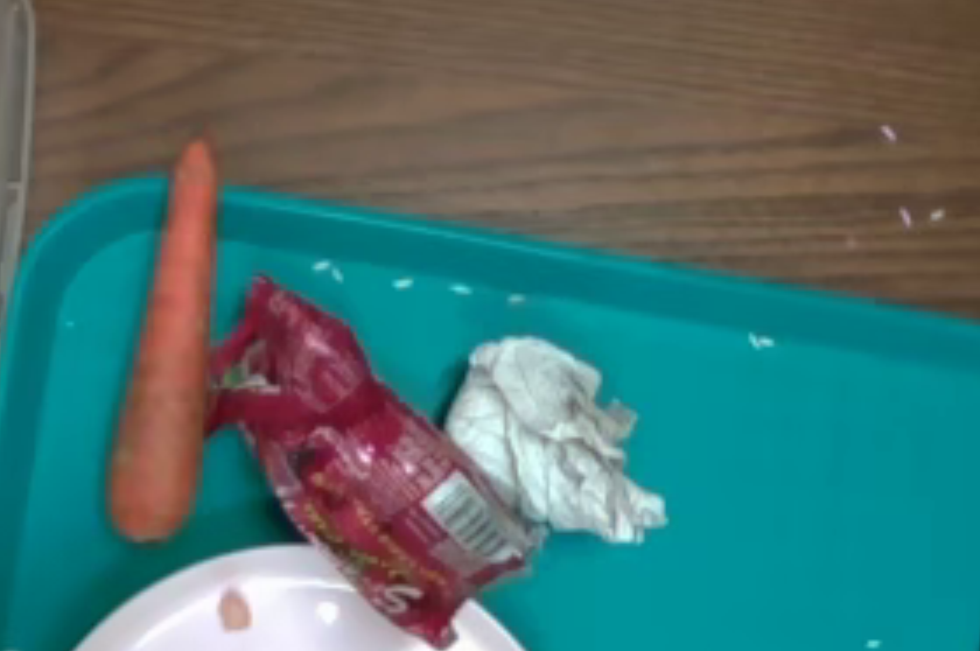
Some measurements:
Which way would a fan aimed from the red wrapper at the white tissue push the air, right or left as seen by the camera?
right
If the column index for the white tissue were accidentally copied from the red wrapper, would it be too large or too small, with columns numbered left to right?
too small
